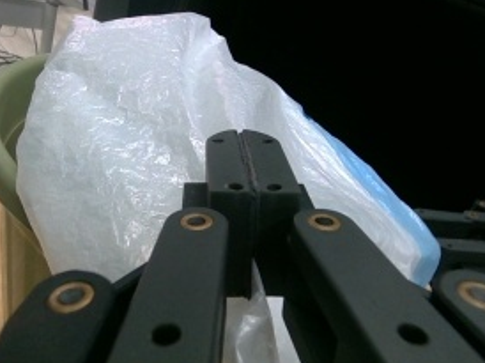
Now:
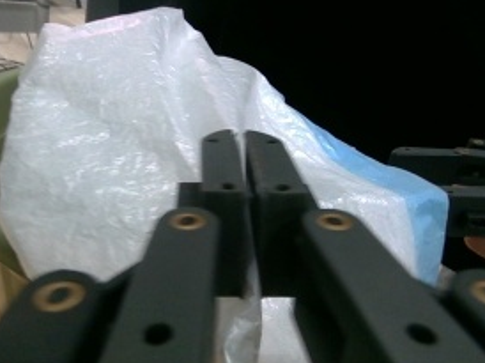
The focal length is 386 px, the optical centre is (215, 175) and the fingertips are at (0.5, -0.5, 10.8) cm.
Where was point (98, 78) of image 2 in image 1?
[120, 67]
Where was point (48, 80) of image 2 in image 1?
[71, 65]
